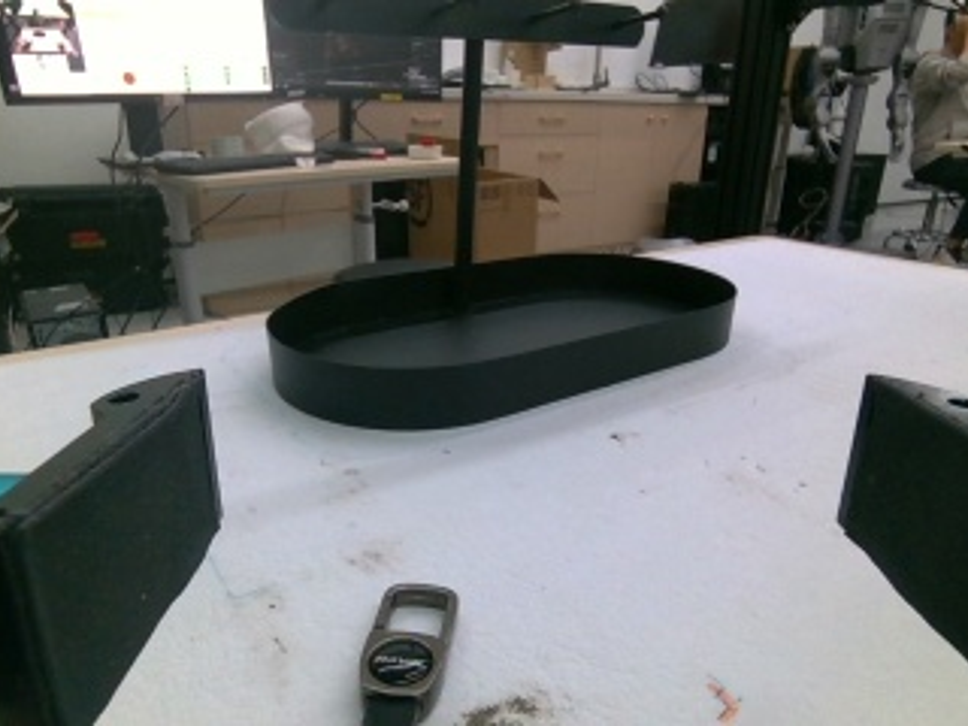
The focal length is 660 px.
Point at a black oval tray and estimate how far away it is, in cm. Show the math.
Pixel: (452, 346)
Endpoints: (272, 370), (731, 310)
Apparent size = √((731 - 272)² + (370 - 310)²) = 463 px
True size ≈ 25.4 cm
Depth = focal length × true size / apparent size = 660 × 25.4 / 463 = 36.2 cm
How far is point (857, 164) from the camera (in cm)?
356.0
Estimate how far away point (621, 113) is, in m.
3.075
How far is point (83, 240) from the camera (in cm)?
241.6
